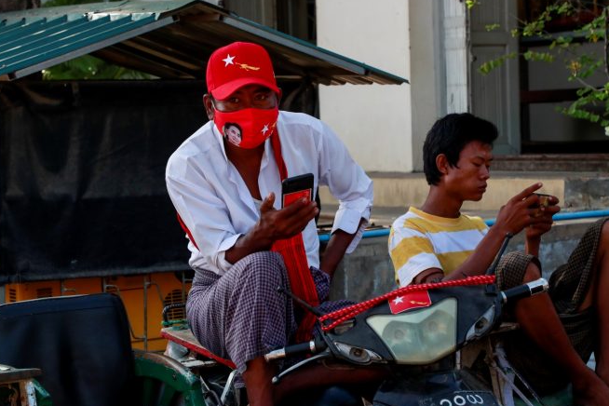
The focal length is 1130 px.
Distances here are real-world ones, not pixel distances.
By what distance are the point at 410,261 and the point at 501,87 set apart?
7265 mm

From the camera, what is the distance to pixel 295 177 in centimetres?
381

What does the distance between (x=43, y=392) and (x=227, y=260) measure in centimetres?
78

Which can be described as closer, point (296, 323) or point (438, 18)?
point (296, 323)

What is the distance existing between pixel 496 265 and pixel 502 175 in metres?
6.19

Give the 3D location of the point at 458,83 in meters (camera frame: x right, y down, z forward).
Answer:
(1.45, -1.13, 10.60)

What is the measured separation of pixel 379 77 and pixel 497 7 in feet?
13.6

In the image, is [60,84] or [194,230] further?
[60,84]

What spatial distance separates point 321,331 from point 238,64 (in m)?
1.10

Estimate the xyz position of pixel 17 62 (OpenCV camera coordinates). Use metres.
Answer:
(-1.56, -0.76, 6.14)

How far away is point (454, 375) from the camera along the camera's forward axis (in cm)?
358

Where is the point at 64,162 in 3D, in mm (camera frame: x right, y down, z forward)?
(-1465, -247, 6901)

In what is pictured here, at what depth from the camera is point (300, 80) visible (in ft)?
24.5

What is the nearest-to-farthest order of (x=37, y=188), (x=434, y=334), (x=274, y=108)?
(x=434, y=334)
(x=274, y=108)
(x=37, y=188)

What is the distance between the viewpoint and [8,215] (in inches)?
265

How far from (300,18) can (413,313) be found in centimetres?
1126

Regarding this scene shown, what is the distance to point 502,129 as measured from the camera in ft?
36.8

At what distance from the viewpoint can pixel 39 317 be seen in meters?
4.44

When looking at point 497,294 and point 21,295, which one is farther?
point 21,295

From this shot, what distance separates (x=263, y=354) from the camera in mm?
3709

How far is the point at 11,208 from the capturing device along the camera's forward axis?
6729 mm

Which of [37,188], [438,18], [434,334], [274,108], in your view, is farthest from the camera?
[438,18]

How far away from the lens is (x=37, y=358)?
14.4 ft
